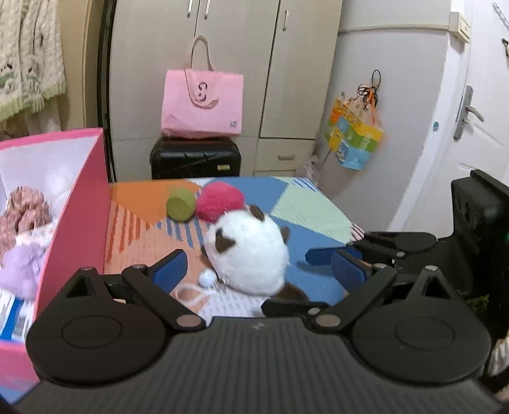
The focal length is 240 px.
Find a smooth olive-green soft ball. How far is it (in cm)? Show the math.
Pixel: (181, 204)
Edges: (181, 188), (181, 221)
Size in the image = 221 - 188 = 33 px
Real size ≈ 4.2 cm
Depth = focal length × real size / size in the image = 240 × 4.2 / 33 = 30.5 cm
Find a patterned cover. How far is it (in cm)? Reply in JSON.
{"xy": [142, 235], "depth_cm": 26.3}
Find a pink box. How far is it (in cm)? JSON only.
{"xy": [60, 164], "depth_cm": 24.2}
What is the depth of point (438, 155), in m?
0.656
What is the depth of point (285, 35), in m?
0.897
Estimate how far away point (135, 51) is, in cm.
72.6
